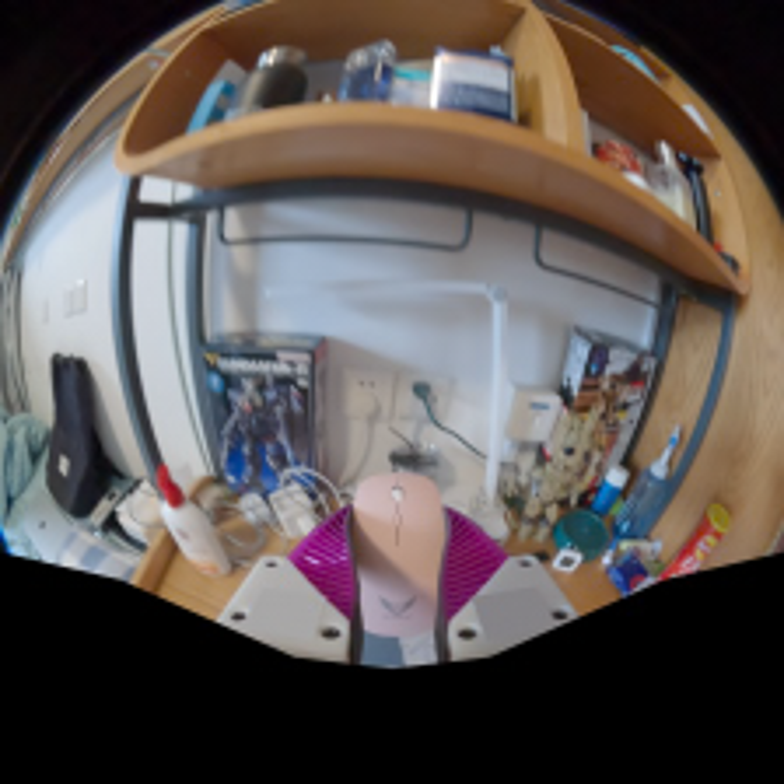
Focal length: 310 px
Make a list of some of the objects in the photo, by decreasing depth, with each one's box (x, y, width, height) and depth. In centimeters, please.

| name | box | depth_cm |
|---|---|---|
| white desk lamp | [262, 280, 246, 259] | 52.6 |
| green round container | [553, 508, 56, 52] | 48.1 |
| blue bottle | [592, 466, 38, 48] | 47.1 |
| robot model kit box | [203, 332, 123, 165] | 44.9 |
| white bottle with red cap | [158, 466, 73, 112] | 30.3 |

